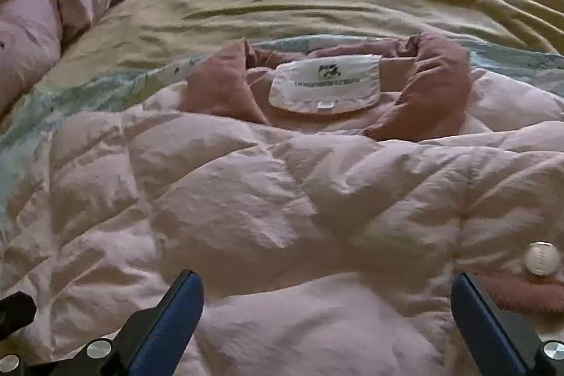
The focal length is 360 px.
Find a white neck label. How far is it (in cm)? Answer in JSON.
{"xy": [323, 84], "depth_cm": 28.2}
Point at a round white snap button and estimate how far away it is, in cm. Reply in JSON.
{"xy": [541, 259], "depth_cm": 11.0}
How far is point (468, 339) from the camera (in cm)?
9.1
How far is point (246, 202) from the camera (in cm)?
15.0
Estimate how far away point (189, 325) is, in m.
0.100
